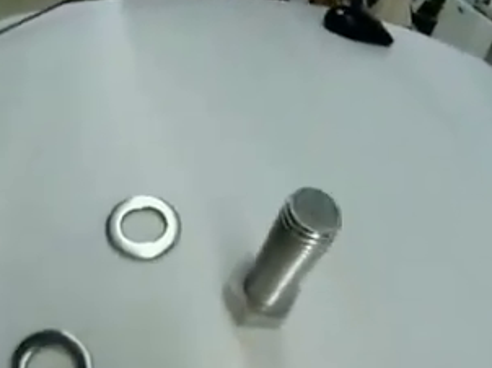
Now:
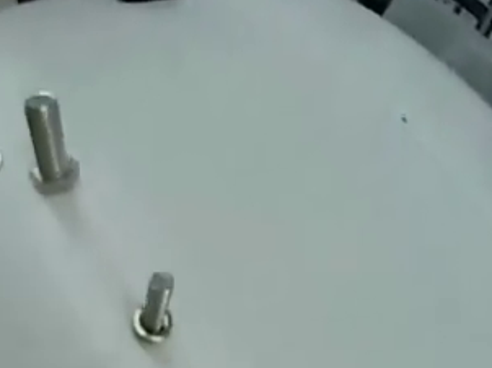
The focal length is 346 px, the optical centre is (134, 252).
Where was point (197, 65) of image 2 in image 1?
[422, 158]
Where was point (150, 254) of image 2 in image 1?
out of view
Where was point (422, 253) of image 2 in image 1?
out of view
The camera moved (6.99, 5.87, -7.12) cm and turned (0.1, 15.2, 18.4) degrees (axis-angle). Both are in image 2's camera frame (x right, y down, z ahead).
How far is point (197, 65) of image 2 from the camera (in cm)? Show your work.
Match in image 1: (422, 158)
Lens distortion: too large to triangulate
Depth ≈ 31.6 cm
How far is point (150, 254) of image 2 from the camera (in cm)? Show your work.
Match in image 1: out of view, so can't triangulate
Depth ≈ 20.2 cm
